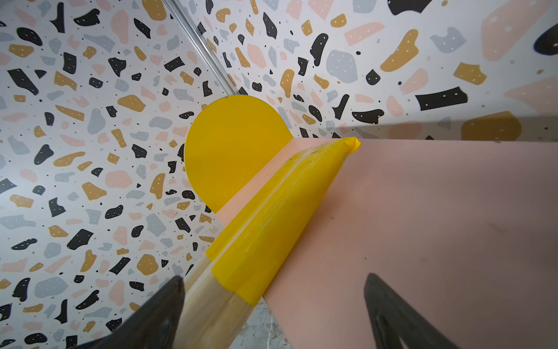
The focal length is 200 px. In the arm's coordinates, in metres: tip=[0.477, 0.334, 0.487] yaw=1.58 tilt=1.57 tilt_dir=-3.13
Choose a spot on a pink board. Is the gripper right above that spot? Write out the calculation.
Pink board: pixel (423, 226)
Spot straight below the gripper: (321, 341)
Gap right in the picture ≈ 0.086 m
Gap up in the picture ≈ 0.039 m
Picture right, in the arm's axes = (cos(yaw), sin(yaw)) = (cos(1.58), sin(1.58)) = (-0.009, 1.000)
Picture up, in the arm's axes = (-sin(yaw), cos(yaw)) = (-1.000, -0.009)
Move = gap right · picture right + gap up · picture up = 0.086 · (-0.009, 1.000) + 0.039 · (-1.000, -0.009) = (-0.040, 0.086) m
Goal = tip + move = (0.477, 0.334) + (-0.040, 0.086) = (0.437, 0.420) m
Length of the move = √((-0.040)² + 0.086²) = 0.095 m
Lined up (within 0.02 m)? 0.095 ≥ 0.02, so no
